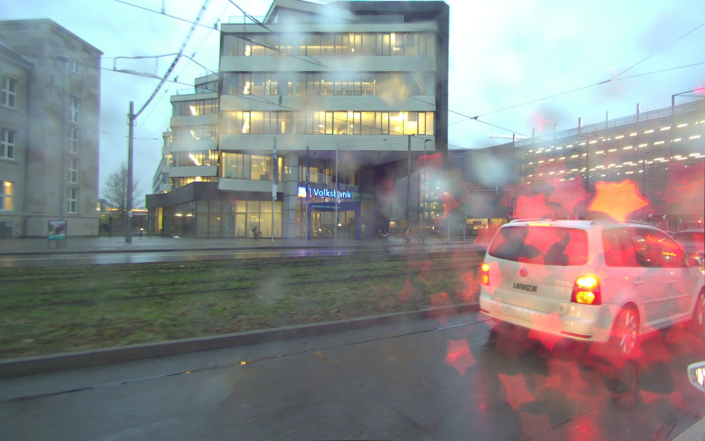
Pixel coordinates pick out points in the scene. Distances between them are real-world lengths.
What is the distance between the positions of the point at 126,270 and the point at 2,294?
11.8 feet

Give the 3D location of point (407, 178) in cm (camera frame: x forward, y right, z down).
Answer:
(3088, 445, -368)

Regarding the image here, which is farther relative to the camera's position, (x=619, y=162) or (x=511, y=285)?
(x=619, y=162)

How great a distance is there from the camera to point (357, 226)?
128ft

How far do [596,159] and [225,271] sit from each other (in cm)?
8693

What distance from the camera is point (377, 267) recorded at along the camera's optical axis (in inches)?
447

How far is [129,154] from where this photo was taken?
23737 millimetres

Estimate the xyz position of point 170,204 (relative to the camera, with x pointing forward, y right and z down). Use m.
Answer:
(48.68, -24.93, -2.38)

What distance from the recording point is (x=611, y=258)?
164 inches

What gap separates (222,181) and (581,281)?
3482cm

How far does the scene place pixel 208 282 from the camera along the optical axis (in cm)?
835

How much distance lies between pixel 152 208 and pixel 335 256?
4832 centimetres

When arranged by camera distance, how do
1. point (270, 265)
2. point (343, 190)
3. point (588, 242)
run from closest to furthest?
point (588, 242), point (270, 265), point (343, 190)

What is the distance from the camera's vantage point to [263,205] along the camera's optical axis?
38.0 meters

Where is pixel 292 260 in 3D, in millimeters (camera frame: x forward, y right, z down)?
(14039, -2427, 1380)

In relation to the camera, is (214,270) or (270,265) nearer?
(214,270)

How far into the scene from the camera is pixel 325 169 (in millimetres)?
50807

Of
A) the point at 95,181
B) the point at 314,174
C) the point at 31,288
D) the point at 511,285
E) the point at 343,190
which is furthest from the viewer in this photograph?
the point at 314,174

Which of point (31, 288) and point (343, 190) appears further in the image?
point (343, 190)

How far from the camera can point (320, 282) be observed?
8230mm

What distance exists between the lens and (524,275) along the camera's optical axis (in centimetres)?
457

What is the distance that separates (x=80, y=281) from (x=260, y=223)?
1186 inches

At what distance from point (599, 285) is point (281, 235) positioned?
3497cm
